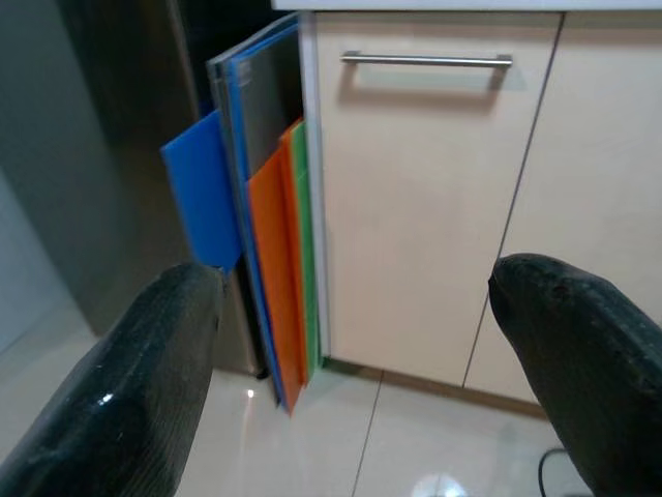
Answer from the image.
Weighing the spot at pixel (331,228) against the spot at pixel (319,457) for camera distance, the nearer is the spot at pixel (331,228).
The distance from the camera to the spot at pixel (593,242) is 0.539 m.
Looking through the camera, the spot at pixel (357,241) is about 0.658 m away.
